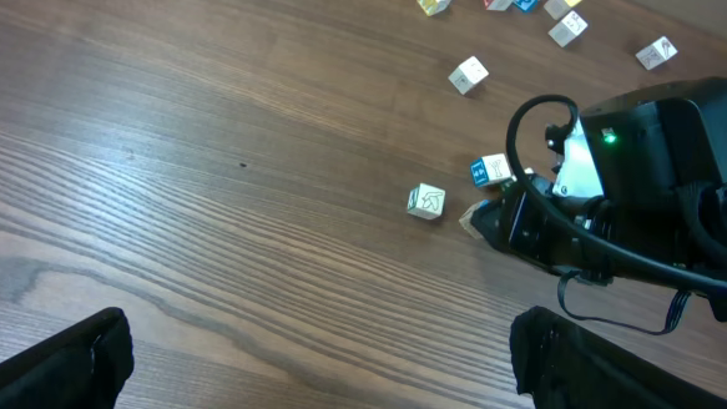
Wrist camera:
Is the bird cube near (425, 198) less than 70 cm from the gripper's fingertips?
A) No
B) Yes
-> B
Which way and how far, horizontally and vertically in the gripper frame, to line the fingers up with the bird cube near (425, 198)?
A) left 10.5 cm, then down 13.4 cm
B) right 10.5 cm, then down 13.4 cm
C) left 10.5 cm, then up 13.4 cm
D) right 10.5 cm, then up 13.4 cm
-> B
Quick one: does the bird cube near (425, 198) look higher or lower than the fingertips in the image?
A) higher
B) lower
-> A
